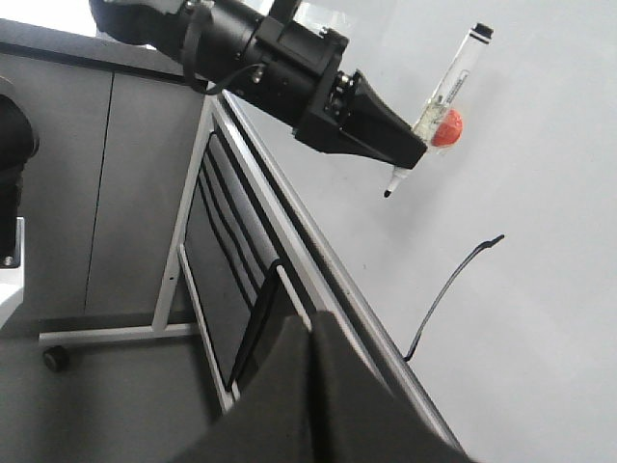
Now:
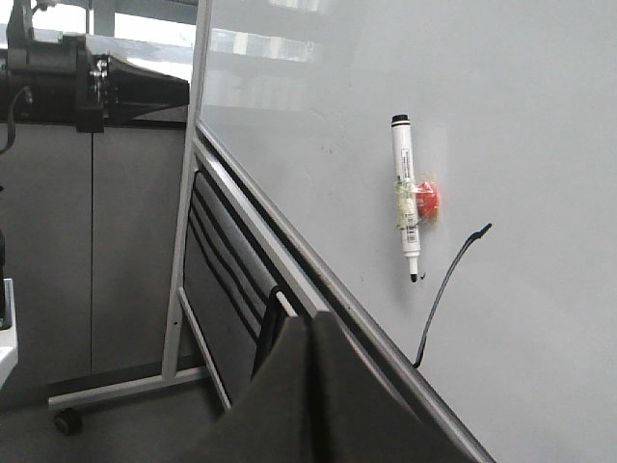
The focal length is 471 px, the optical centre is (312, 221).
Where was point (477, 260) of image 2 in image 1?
[484, 268]
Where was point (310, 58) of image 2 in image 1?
hidden
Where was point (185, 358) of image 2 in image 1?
[177, 313]
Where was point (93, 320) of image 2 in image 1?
[91, 264]
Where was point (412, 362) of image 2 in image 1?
[403, 355]
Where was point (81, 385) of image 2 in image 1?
[73, 325]
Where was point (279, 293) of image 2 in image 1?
[279, 267]
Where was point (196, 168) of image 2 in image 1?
[211, 129]
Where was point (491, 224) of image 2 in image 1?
[503, 235]
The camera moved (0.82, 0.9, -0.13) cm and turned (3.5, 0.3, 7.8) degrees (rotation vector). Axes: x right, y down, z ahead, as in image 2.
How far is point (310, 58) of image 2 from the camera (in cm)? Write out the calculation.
Match in image 1: hidden, so can't triangulate
Estimated depth ≈ 55.6 cm
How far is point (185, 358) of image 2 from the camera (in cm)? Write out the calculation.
Match in image 1: (177, 313)
Lens distortion: small
Without the rotation = (177, 313) rotated by (-3.5, -0.3, -7.8) degrees = (188, 361)
Parallax in x = 188 − 185 = 3 px, too small to triangulate
Estimated depth ≈ 134.6 cm
